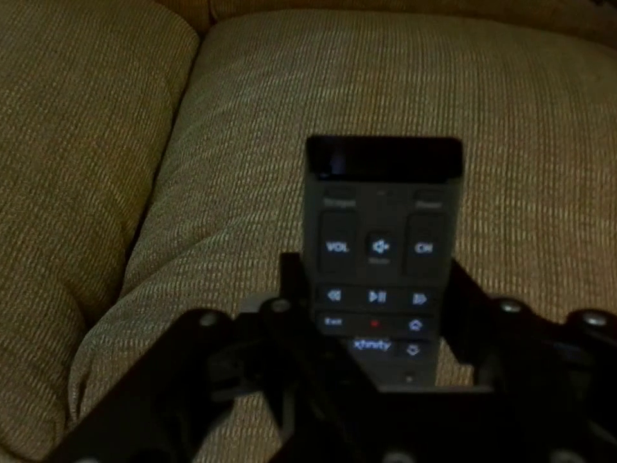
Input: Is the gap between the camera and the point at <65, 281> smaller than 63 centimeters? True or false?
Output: true
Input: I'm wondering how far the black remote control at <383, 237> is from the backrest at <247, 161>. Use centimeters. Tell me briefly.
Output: Around 22.9 centimeters, point to point.
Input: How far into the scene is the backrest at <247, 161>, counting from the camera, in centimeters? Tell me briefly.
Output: Approximately 35.3 centimeters.
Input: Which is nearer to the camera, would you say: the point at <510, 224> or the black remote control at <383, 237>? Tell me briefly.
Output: The black remote control at <383, 237> is nearer.
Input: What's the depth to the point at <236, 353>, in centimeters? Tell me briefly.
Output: About 11.4 centimeters from the camera.
